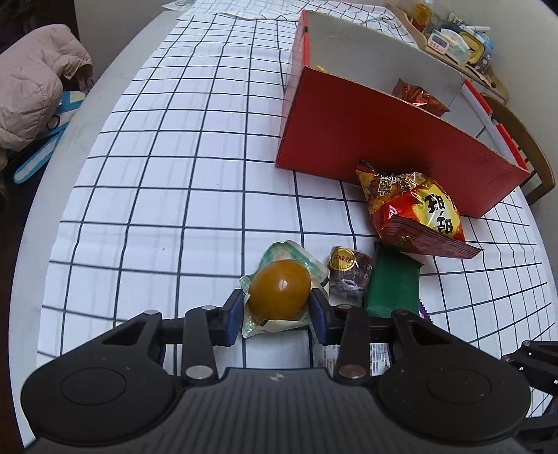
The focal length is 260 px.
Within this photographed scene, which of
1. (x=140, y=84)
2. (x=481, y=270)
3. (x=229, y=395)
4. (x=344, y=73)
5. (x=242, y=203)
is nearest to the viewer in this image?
(x=229, y=395)

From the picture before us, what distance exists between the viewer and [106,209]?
0.630 ft

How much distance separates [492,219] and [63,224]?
0.526 meters

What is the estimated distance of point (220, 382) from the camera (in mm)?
58

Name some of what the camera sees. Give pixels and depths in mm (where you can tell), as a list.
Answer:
- packed brown egg (279, 295): 139 mm
- wooden shelf (498, 87)
- small brown cake (348, 276): 179 mm
- red box (366, 136): 196 mm
- pink jacket (31, 77)

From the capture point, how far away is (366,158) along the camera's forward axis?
0.219 m

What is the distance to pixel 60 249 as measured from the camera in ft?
0.544

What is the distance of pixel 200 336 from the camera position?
79 mm

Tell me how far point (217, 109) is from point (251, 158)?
8.8 cm

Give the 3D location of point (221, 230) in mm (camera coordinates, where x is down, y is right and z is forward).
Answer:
(-2, -44, 205)

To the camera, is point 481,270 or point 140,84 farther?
point 140,84

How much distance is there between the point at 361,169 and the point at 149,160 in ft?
0.653

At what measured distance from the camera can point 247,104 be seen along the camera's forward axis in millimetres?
286

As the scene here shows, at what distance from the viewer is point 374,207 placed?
212 mm

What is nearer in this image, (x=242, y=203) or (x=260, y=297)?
(x=260, y=297)

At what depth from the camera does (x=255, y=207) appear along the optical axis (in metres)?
0.220

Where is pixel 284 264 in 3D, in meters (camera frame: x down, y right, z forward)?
(0.019, 0.004, 0.151)

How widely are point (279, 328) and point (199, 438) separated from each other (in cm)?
10.9
